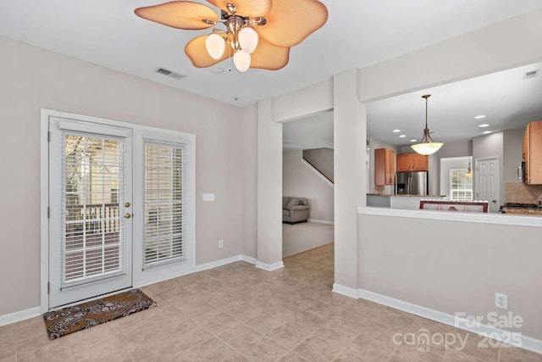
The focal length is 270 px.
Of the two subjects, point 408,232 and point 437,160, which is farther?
point 437,160

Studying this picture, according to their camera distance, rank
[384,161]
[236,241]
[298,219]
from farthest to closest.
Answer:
1. [298,219]
2. [384,161]
3. [236,241]

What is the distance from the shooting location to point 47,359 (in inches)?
79.4

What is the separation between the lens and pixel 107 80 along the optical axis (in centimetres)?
316

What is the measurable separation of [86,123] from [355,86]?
3086 mm

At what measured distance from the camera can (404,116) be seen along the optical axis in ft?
16.9

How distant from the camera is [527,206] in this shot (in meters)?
4.69

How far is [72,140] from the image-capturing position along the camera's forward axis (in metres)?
2.91

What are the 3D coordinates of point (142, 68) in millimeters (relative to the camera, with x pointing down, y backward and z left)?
(-1335, -3166, 1521)

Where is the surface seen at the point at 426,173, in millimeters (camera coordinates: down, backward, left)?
(-230, -8055, -4687)

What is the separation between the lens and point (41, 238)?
2695 millimetres

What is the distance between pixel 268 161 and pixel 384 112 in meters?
2.40

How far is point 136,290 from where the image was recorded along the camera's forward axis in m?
3.27

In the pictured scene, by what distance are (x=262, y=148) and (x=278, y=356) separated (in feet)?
9.62

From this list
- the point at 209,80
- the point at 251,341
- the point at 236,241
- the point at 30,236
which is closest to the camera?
the point at 251,341

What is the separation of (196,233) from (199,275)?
0.61m

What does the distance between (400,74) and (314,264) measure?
3002 mm

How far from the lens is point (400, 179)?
28.0 feet

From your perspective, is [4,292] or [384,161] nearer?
[4,292]

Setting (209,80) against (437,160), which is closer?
(209,80)

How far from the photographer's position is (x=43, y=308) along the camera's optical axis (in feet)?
8.81

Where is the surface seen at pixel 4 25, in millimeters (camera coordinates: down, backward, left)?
(-1359, -2342, 2335)

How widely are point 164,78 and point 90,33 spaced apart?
103cm
